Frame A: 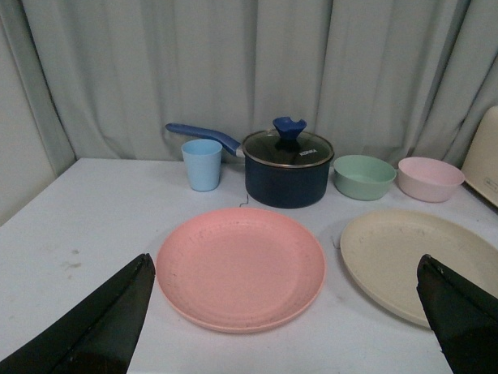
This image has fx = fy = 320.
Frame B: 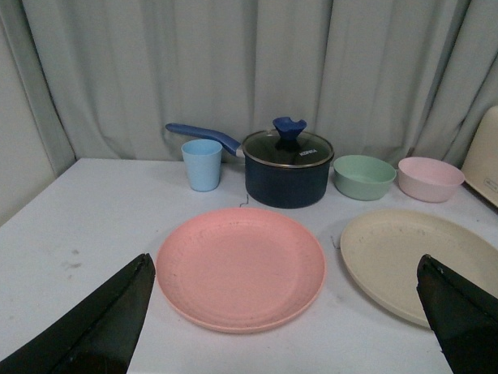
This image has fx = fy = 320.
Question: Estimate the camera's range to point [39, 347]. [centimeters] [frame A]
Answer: Looks like 6.3 centimetres.

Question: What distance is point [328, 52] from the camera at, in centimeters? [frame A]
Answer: Roughly 57.9 centimetres from the viewpoint.

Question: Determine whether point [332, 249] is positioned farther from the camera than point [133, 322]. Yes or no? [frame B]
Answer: Yes

